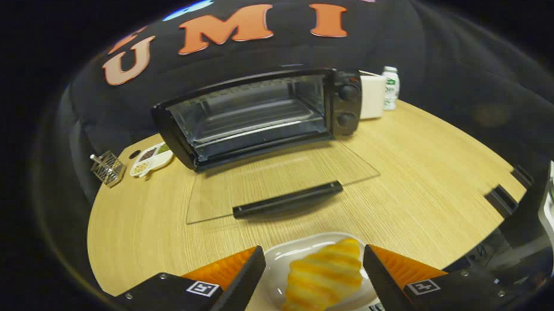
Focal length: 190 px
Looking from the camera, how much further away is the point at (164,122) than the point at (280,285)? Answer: 0.122 metres.
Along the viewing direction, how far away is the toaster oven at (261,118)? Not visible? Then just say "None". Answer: 0.401 metres.
